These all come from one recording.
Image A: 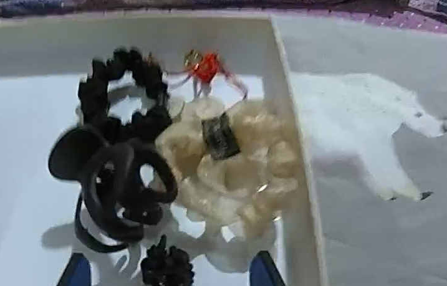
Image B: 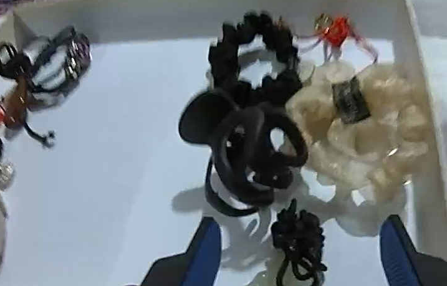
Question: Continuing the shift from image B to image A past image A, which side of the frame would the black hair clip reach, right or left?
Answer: Left.

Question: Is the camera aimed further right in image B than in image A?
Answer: No.

